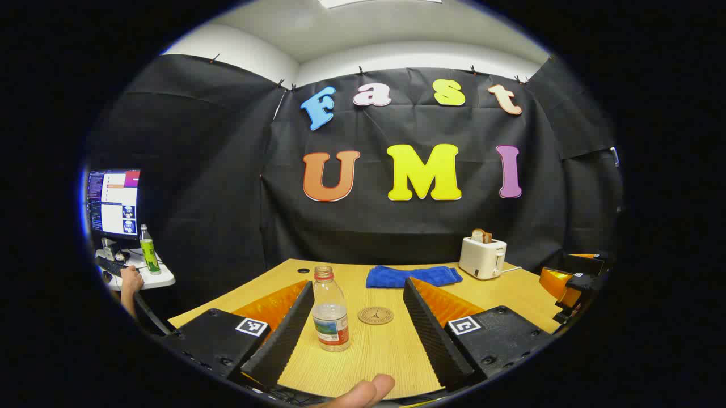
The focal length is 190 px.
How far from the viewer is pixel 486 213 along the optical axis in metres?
0.683

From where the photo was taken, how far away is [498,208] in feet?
2.197

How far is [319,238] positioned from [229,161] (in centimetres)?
63.8

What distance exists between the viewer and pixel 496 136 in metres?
0.691

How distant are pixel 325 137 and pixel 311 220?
0.486 m

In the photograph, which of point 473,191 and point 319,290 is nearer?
point 319,290

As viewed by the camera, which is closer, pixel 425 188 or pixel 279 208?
pixel 425 188

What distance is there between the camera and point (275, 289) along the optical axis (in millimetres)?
465

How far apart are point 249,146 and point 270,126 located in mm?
233

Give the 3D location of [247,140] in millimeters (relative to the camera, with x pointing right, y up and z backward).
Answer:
(-626, 415, -784)

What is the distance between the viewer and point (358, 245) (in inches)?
30.72

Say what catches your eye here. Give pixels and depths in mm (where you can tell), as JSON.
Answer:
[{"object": "water bottle", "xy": [330, 312]}, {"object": "table", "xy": [510, 294]}, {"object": "round coaster", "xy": [376, 314], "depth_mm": 358}]

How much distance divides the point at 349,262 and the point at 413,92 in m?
1.078

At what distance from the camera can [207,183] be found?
0.610m

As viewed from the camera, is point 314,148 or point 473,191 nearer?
point 473,191

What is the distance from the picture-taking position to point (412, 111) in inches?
30.65

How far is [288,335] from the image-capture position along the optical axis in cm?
7.1

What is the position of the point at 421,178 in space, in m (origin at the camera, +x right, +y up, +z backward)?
(0.259, 0.141, -0.742)
